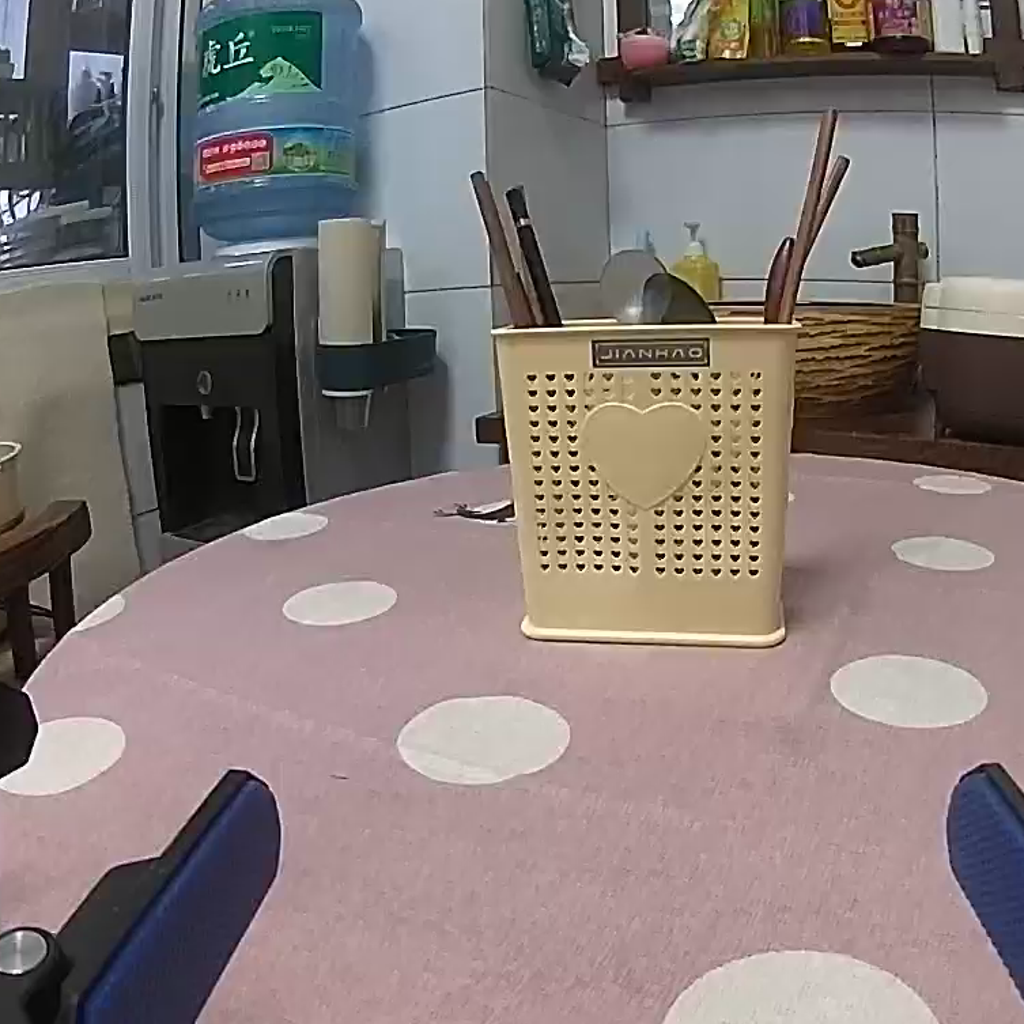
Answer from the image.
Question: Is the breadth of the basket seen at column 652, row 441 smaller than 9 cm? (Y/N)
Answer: N.

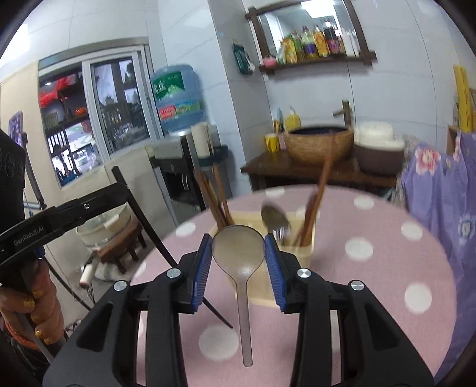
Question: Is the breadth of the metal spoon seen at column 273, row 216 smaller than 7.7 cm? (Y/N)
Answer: Y.

